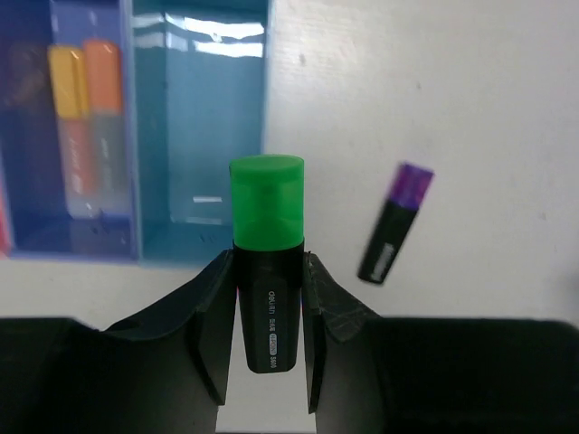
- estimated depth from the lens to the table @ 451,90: 26.8cm.
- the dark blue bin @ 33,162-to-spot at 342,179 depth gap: 5.7cm.
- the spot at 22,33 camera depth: 21.0cm.
